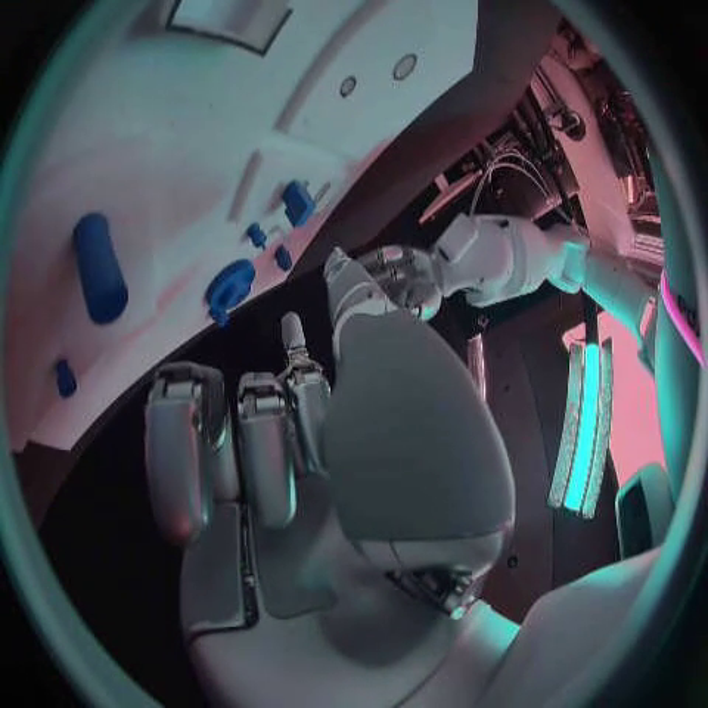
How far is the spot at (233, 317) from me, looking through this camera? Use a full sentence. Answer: The distance from the camera to the spot at (233, 317) comes out to 322mm.
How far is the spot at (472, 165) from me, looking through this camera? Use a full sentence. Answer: The distance from the camera to the spot at (472, 165) comes out to 1036mm.
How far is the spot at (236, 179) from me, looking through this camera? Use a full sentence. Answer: The distance from the camera to the spot at (236, 179) comes out to 98mm.
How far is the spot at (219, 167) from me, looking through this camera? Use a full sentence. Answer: The distance from the camera to the spot at (219, 167) comes out to 80mm.
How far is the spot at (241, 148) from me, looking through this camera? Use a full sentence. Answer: The distance from the camera to the spot at (241, 148) comes out to 81mm.
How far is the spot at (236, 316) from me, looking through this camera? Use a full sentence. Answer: The distance from the camera to the spot at (236, 316) comes out to 329mm.
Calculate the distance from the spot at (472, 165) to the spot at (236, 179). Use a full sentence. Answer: The Euclidean distance from the spot at (472, 165) to the spot at (236, 179) measures 1690mm.
